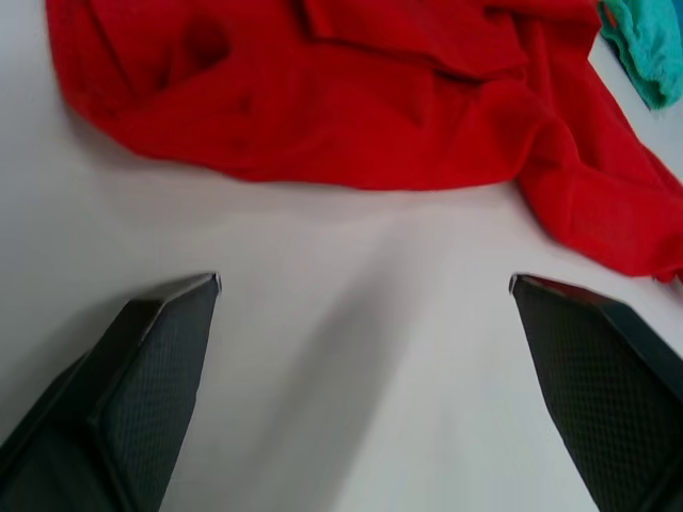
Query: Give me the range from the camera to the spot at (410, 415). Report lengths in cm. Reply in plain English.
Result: In camera coordinates, the spot at (410, 415) has a depth of 12.0 cm.
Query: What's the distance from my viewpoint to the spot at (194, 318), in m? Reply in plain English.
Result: The spot at (194, 318) is at a depth of 0.084 m.
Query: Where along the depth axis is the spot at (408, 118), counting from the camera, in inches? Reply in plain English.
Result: The estimated depth of the spot at (408, 118) from the camera is 5.7 in.
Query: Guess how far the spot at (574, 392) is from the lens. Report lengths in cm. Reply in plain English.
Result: The distance between the lens and the spot at (574, 392) is 7.5 cm.
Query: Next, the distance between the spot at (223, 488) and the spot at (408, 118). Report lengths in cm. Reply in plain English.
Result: Taking depth into account, the spot at (223, 488) and the spot at (408, 118) are 12.3 cm apart.
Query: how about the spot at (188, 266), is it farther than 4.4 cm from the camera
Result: Yes.
